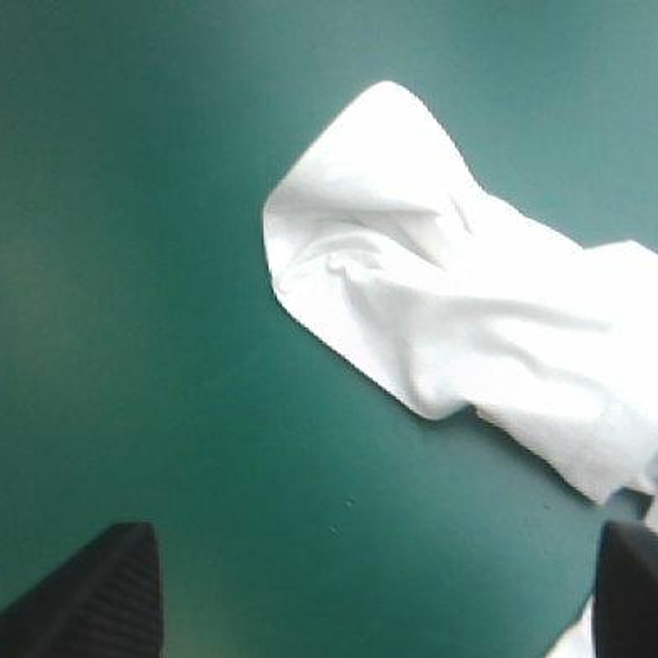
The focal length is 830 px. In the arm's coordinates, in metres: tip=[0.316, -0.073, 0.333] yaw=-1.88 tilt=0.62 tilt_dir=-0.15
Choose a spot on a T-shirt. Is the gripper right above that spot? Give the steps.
T-shirt: pixel (501, 328)
Spot straight below the gripper: (448, 571)
Gap right in the image ≈ 0.030 m
Gap up in the image ≈ 0.107 m
Image right, in the arm's axes = (cos(yaw), sin(yaw)) = (cos(-1.88), sin(-1.88)) = (-0.304, -0.953)
Image up, in the arm's axes = (-sin(yaw), cos(yaw)) = (0.953, -0.304)
Move = gap right * image right + gap up * image up = 0.030 * (-0.304, -0.953) + 0.107 * (0.953, -0.304) = (0.093, -0.061) m
New position = tip + move = (0.316, -0.073) + (0.093, -0.061) = (0.409, -0.134) m
Distance to move = sqrt(0.093^2 + (-0.061)^2) = 0.111 m
Lined up (within 0.02 m)? 0.111 >= 0.02, so no
